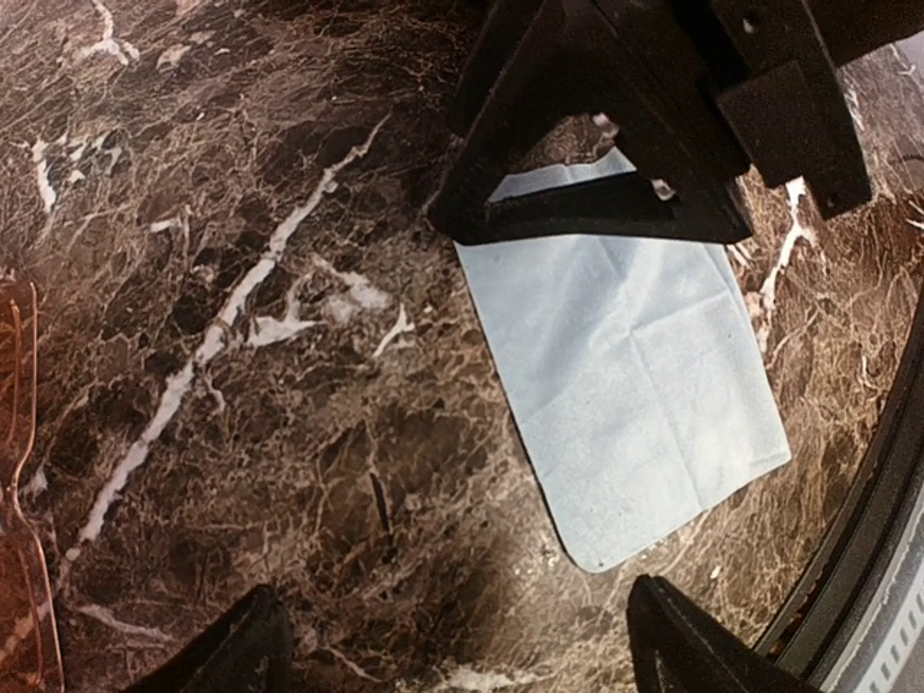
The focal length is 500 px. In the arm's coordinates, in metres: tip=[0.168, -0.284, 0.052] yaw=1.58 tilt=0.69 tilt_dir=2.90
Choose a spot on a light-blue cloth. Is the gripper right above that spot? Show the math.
Light-blue cloth: at (624, 345)
Going straight down, the gripper lands at: (430, 572)
Error right in the image ≈ 0.065 m
Error up in the image ≈ 0.068 m
Image right, in the arm's axes = (cos(yaw), sin(yaw)) = (cos(1.58), sin(1.58)) = (-0.009, 1.000)
Image up, in the arm's axes = (-sin(yaw), cos(yaw)) = (-1.000, -0.009)
Move = error right × image right + error up × image up = 0.065 × (-0.009, 1.000) + 0.068 × (-1.000, -0.009) = (-0.069, 0.064) m
New position = tip + move = (0.168, -0.284) + (-0.069, 0.064) = (0.099, -0.220) m
Length of the move = √((-0.069)² + 0.064²) = 0.094 m
Lined up (within 0.02 m)? 0.094 ≥ 0.02, so no
